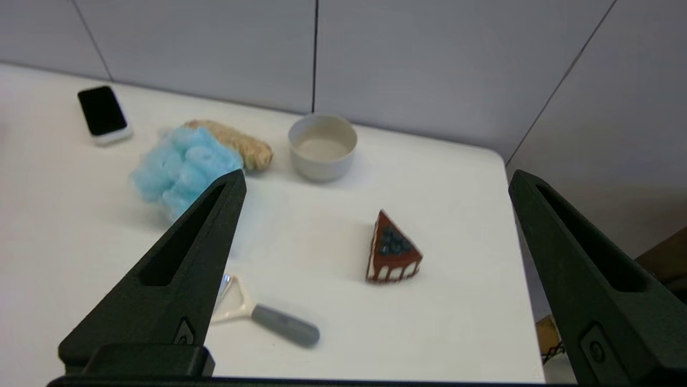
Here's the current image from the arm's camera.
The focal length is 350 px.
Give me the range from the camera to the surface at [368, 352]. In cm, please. 42.2
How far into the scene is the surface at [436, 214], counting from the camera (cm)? 57.4
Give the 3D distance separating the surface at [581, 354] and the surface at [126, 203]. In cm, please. 59.1
